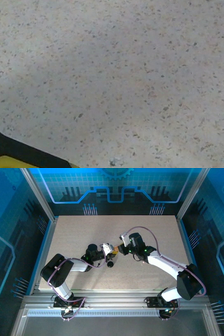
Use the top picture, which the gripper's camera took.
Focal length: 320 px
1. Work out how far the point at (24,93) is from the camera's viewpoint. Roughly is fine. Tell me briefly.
In camera coordinates, the point at (24,93) has a depth of 36 centimeters.
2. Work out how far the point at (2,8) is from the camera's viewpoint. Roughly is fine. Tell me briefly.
In camera coordinates, the point at (2,8) has a depth of 46 centimeters.
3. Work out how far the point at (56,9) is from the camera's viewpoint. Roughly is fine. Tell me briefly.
In camera coordinates, the point at (56,9) has a depth of 43 centimeters.
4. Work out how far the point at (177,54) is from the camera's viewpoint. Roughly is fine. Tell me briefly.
In camera coordinates, the point at (177,54) has a depth of 34 centimeters.
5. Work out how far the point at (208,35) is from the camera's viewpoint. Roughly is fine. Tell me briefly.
In camera coordinates, the point at (208,35) has a depth of 35 centimeters.
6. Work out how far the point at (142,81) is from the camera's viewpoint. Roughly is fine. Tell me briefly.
In camera coordinates, the point at (142,81) has a depth of 33 centimeters.
